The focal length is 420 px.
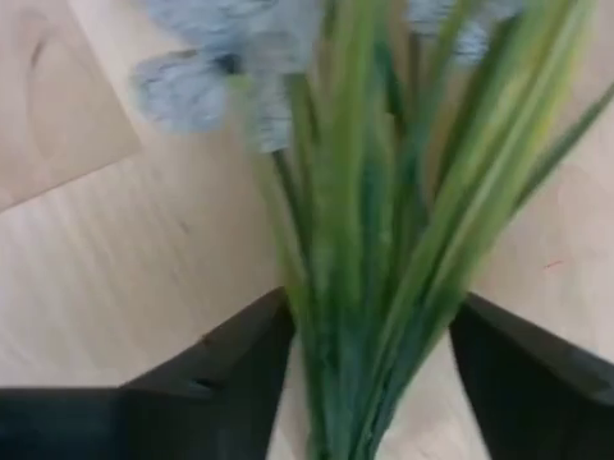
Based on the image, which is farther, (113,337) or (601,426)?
(113,337)

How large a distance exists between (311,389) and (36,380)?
6.6 cm

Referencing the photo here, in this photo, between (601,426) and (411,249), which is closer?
(601,426)

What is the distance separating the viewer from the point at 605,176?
10.4 cm

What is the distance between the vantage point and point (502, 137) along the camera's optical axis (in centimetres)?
9.2

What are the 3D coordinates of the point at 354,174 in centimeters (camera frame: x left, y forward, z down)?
(-1.1, 8.9, -1.2)

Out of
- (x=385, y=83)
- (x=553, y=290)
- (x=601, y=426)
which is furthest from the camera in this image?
(x=553, y=290)

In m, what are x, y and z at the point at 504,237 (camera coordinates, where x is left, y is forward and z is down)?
(-0.052, 0.105, 0.002)

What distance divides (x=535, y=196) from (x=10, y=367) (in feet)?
0.444

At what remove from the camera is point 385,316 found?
3.61 inches

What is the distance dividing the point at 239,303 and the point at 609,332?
4.14 inches

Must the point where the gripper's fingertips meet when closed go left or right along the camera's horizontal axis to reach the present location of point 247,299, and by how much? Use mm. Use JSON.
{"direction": "left", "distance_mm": 32}

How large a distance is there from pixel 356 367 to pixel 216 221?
1.82 inches

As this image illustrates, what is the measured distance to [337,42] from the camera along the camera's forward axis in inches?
3.42

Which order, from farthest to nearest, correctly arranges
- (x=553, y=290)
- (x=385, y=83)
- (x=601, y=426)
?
(x=553, y=290) → (x=385, y=83) → (x=601, y=426)

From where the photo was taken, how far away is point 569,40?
9.4 cm

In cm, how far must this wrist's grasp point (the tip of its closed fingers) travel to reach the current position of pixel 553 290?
5.0

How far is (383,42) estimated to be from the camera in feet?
0.287

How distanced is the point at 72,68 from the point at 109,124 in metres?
0.013

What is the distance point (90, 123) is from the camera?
9.3cm

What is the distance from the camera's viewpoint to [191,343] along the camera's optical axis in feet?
0.340

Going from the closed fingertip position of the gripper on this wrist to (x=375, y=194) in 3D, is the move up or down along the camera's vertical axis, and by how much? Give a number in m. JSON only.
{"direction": "up", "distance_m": 0.027}

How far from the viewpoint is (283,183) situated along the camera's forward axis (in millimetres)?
93

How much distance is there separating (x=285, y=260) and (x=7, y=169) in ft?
0.209

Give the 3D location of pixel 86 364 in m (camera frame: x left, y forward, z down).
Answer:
(0.053, 0.103, 0.033)

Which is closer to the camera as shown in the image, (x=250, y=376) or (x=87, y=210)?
(x=250, y=376)

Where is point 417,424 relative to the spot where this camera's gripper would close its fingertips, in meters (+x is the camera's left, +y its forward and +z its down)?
(-0.013, 0.005, 0.036)
